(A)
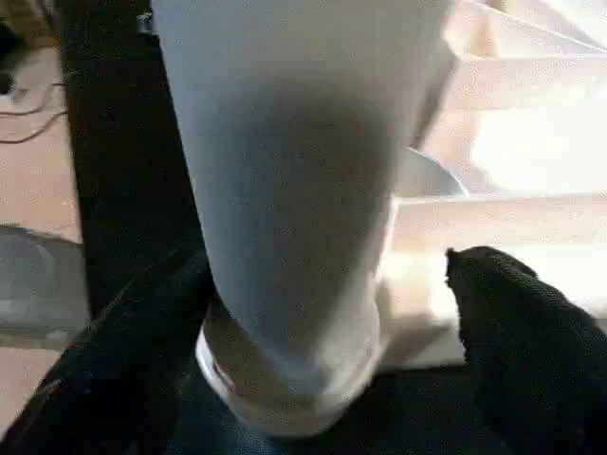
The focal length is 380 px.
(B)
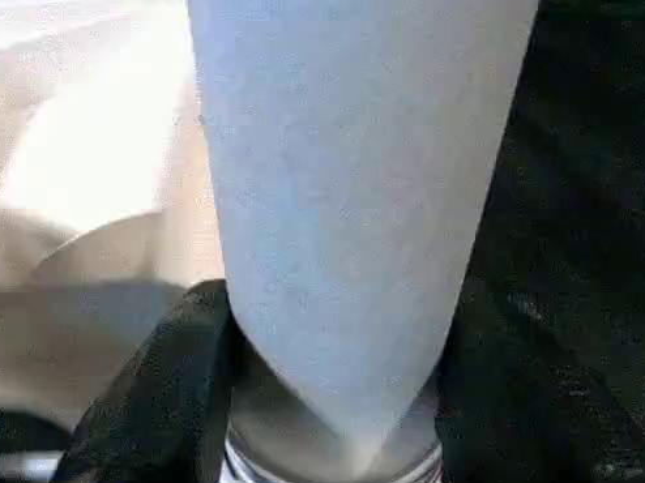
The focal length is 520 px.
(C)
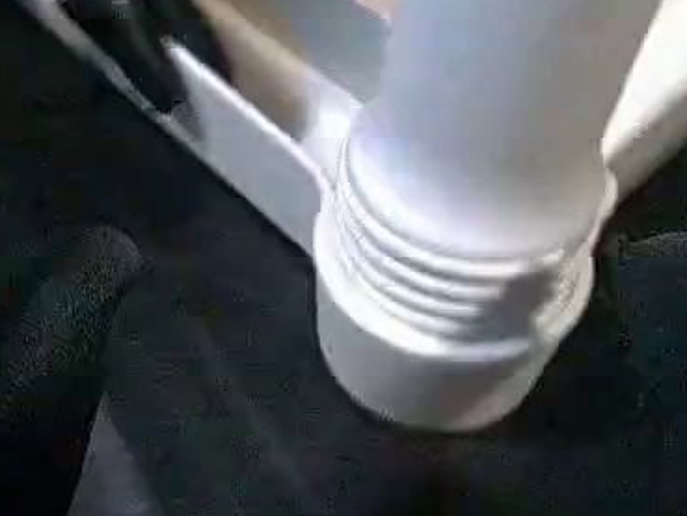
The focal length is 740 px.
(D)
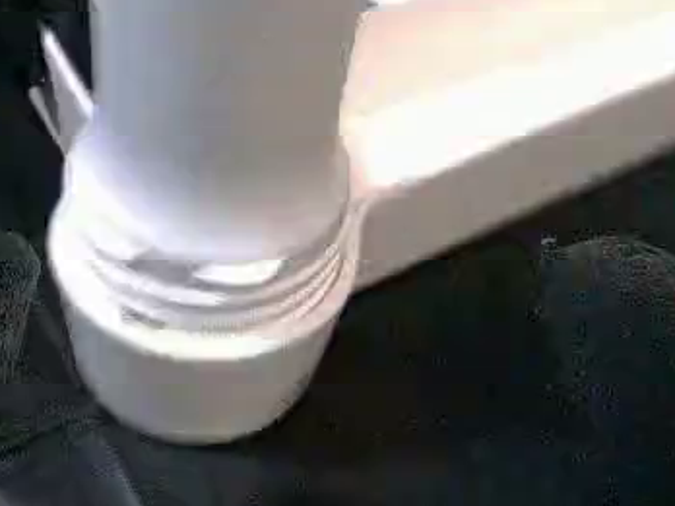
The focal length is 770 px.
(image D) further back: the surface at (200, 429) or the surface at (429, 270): The surface at (429, 270)
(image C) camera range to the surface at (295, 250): 8.3 inches
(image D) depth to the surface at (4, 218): 7.6 inches
